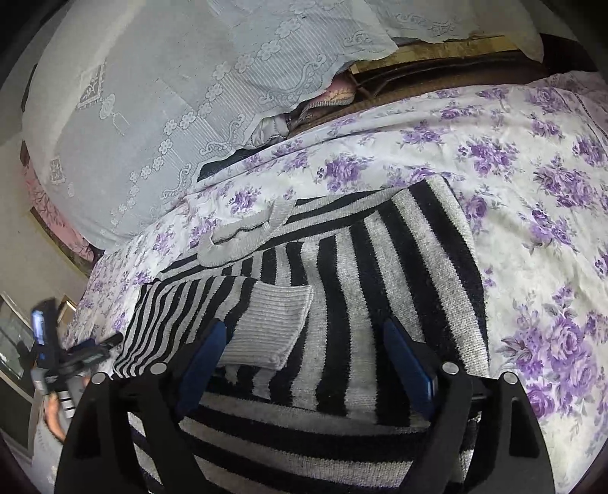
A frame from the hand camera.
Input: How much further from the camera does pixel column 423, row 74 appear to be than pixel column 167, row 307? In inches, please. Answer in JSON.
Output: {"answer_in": 2.7}
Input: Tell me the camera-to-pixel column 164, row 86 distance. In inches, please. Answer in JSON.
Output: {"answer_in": 15.0}
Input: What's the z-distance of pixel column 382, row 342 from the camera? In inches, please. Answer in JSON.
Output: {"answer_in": 4.3}
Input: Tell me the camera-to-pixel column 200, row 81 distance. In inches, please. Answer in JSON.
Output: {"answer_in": 14.9}
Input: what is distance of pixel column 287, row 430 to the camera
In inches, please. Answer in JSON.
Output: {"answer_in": 3.7}
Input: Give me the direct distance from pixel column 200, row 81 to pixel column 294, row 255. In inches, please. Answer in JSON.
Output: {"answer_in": 19.6}
